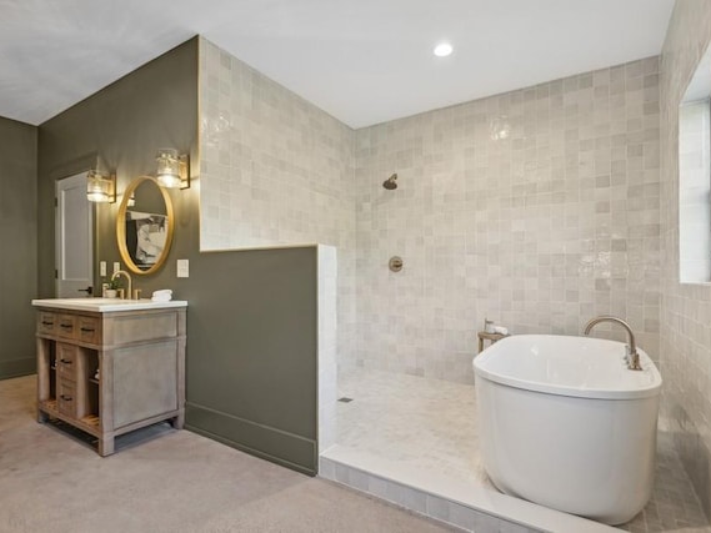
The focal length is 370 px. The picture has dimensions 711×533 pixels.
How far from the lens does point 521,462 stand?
162cm

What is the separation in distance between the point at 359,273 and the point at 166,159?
228 centimetres

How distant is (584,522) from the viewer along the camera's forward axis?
150 centimetres

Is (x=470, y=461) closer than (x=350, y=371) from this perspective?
Yes

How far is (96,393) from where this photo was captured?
2.44 m

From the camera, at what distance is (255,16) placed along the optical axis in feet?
7.80

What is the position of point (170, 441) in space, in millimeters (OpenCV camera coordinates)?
(-1200, 1134, 2384)

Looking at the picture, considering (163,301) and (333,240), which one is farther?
(333,240)

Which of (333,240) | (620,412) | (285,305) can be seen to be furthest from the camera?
(333,240)

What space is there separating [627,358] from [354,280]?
8.36ft

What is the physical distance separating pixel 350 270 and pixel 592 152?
2450 millimetres

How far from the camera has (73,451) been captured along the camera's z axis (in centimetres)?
223

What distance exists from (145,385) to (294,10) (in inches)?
101

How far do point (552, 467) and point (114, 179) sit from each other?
3.66 m

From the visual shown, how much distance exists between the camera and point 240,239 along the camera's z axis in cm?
286

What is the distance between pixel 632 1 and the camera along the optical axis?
88.5 inches

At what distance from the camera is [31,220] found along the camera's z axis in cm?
407

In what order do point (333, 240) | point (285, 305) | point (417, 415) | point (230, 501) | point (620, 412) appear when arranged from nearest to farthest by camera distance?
point (620, 412)
point (230, 501)
point (285, 305)
point (417, 415)
point (333, 240)

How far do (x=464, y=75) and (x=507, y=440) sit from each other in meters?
2.74

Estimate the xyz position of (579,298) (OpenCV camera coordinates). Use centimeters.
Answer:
(181, 26, 304)

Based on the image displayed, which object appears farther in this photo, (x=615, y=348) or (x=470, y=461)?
(x=615, y=348)

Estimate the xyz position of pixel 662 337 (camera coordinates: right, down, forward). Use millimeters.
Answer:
(2198, 510, 2699)

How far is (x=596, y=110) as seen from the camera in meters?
2.99
